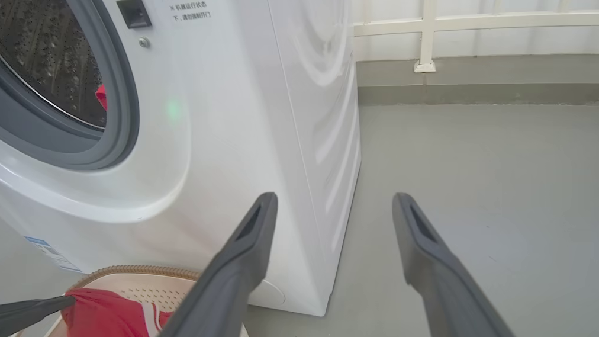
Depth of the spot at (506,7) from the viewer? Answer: 73.9 cm
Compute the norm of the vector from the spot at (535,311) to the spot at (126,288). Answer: 60.0 cm
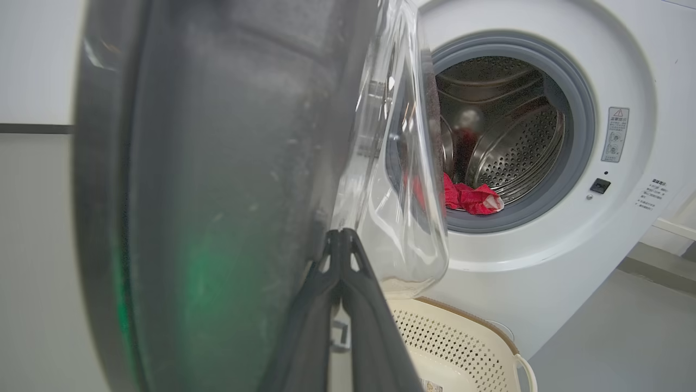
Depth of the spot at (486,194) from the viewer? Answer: 50.2 cm
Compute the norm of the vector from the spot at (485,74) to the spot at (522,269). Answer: 42.9 cm
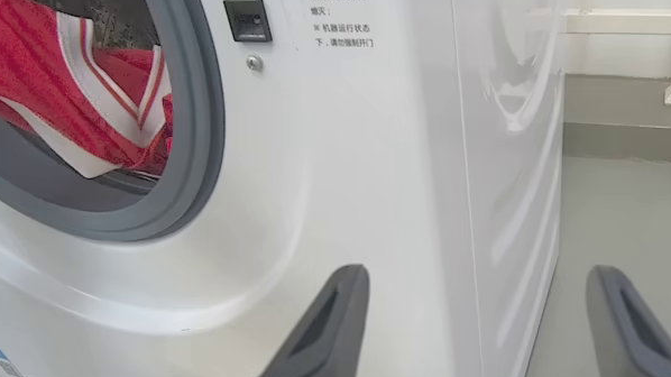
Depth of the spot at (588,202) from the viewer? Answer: 81.8 cm
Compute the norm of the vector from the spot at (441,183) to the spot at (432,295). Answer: 6.6 cm
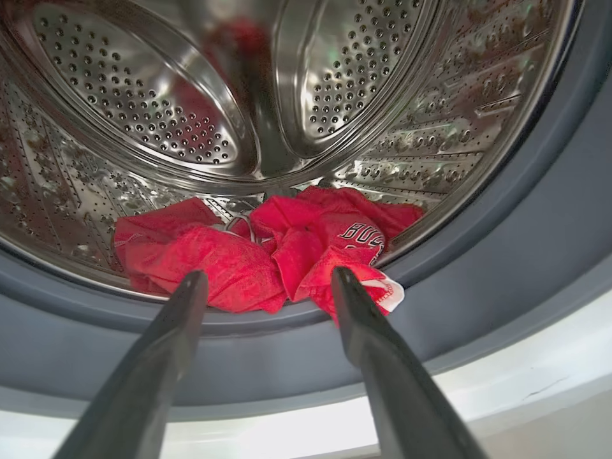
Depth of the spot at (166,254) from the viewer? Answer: 23.1 cm
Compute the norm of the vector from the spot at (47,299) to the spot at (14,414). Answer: 6.3 cm
